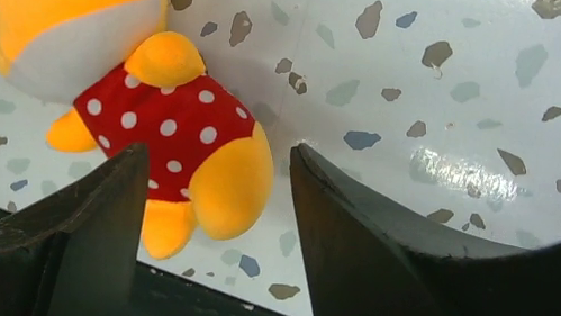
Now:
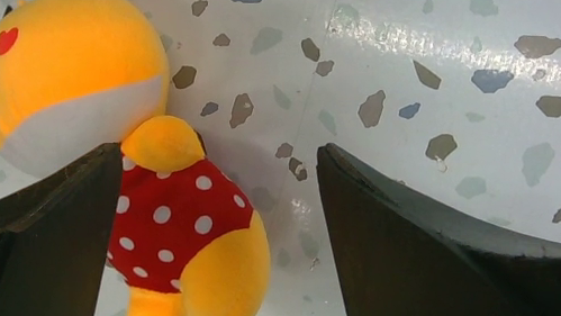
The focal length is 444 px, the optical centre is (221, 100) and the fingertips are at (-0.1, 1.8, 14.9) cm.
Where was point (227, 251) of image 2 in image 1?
[231, 158]
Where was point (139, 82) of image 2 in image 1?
[139, 0]
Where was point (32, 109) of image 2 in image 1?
[34, 32]
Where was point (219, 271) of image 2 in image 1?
[224, 177]
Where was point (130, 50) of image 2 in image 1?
out of view
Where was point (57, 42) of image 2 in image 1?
out of view
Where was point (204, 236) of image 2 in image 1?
[209, 146]
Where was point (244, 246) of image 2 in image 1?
[247, 154]
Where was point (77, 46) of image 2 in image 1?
out of view
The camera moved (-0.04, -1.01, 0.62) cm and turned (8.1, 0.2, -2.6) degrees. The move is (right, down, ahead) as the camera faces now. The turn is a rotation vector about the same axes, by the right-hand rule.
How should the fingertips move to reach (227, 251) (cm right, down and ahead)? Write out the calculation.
In image 1: (231, 158)
Lens distortion: small
Corrected for the turn = (231, 158) rotated by (-8.1, -0.2, 2.6) degrees = (226, 224)
Shift in y = 224 - 251 = -27 px
Pixels from centre = 224 - 100 = 124 px
Depth = (focal length × move down - pixels from centre × move ahead) / shift = (444 × (-1.01) - 124 × 0.62) / (-27) = (-448.44 - 76.88) / (-27) = -525.32 / (-27) = 19.5 cm
Right of the camera = (x - centre x) × depth / focal length = (227 - 221) × 19.5 / 444 = 0.3 cm
Down from the camera = (y - centre y) × depth / focal length = (251 - 100) × 19.5 / 444 = 6.6 cm
Offset = (right, down, depth) - fingertips = (0.3, 6.6, 19.5) - (-0.1, 1.8, 14.9) = (0.4, 4.8, 4.6) cm
Between the fingers? no
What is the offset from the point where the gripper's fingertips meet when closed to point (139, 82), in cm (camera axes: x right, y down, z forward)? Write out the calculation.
In image 1: (139, 0)
Lens distortion: small
Corrected for the turn = (139, 0) rotated by (-8.1, -0.2, 2.6) degrees = (142, 61)
Shift in y = 61 - 82 = -21 px
Pixels from centre = 61 - 100 = -39 px
Depth = (focal length × move down - pixels from centre × move ahead) / shift = (444 × (-1.01) - (-39) × 0.62) / (-21) = (-448.44 - (-24.18)) / (-21) = -424.26 / (-21) = 20.2 cm
Right of the camera = (x - centre x) × depth / focal length = (139 - 221) × 20.2 / 444 = -3.7 cm
Down from the camera = (y - centre y) × depth / focal length = (82 - 100) × 20.2 / 444 = -0.8 cm
Offset = (right, down, depth) - fingertips = (-3.7, -0.8, 20.2) - (-0.1, 1.8, 14.9) = (-3.6, -2.6, 5.3) cm
Between the fingers? no
